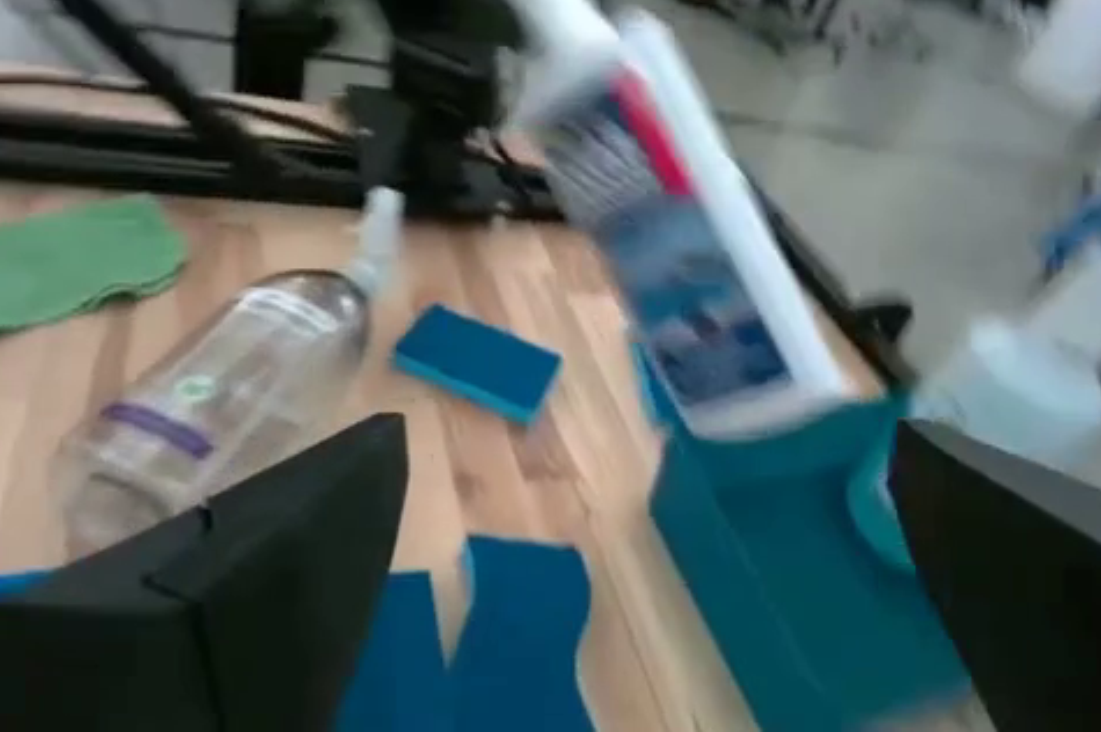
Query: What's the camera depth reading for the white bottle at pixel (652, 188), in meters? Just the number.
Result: 0.257
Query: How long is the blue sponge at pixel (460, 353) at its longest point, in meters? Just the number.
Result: 0.105
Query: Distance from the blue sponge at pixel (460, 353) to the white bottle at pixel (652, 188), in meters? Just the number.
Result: 0.296
